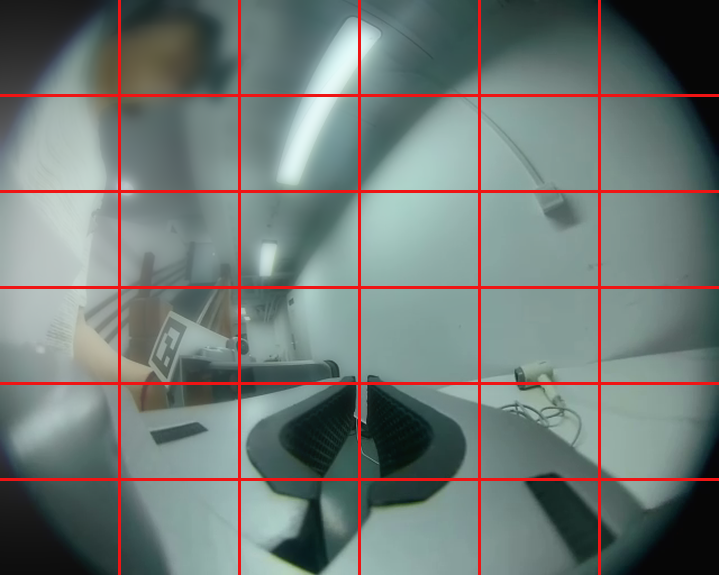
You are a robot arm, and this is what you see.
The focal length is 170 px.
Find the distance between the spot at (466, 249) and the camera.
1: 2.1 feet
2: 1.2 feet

1: 2.1 feet

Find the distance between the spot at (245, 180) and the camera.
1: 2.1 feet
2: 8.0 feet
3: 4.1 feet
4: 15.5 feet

3: 4.1 feet

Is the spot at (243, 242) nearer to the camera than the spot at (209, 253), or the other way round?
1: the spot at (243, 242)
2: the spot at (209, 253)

1: the spot at (243, 242)

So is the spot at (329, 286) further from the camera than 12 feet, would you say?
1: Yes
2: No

2: No

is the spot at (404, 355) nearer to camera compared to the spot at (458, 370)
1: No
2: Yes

1: No

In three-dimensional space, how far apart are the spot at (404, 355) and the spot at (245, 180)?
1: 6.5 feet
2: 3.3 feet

1: 6.5 feet

